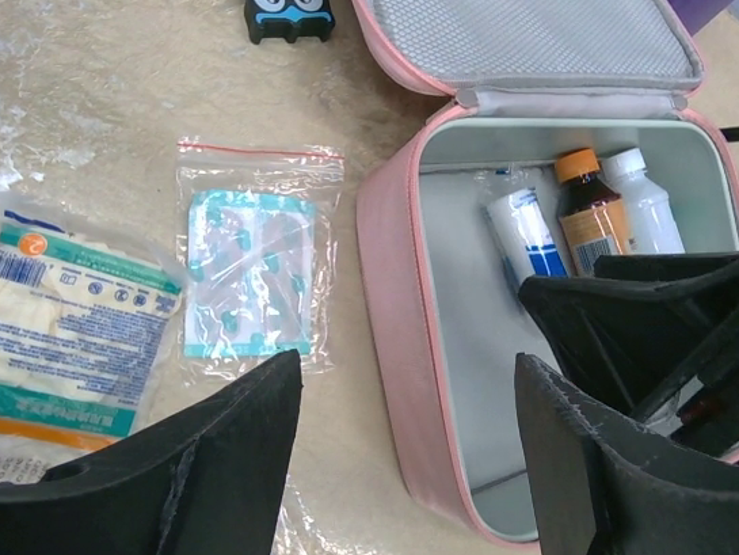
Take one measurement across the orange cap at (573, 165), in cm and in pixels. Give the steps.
Actual size ≈ 2.7 cm
Edge pixels: (556, 171), (595, 158)
Size in pixels = sqrt((595 - 556)^2 + (171 - 158)^2) = 41 px
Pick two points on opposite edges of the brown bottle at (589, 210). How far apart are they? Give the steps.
Actual size ≈ 4.4 cm
Edge pixels: (560, 221), (622, 200)
Size in pixels = sqrt((622 - 560)^2 + (221 - 200)^2) = 65 px
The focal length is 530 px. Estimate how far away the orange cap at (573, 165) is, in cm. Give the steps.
Depth = focal length * actual size / size in pixels = 530 * 2.7 / 41 = 34.9 cm
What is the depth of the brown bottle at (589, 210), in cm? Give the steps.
Depth = focal length * actual size / size in pixels = 530 * 4.4 / 65 = 35.9 cm
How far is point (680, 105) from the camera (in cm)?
34.7
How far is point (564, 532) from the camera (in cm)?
9.5
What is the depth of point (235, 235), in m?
0.28
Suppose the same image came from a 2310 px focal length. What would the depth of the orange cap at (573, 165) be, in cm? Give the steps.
Depth = focal length * actual size / size in pixels = 2310 * 2.7 / 41 = 152.1 cm
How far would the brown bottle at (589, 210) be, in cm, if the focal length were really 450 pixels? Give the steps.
Depth = focal length * actual size / size in pixels = 450 * 4.4 / 65 = 30.5 cm
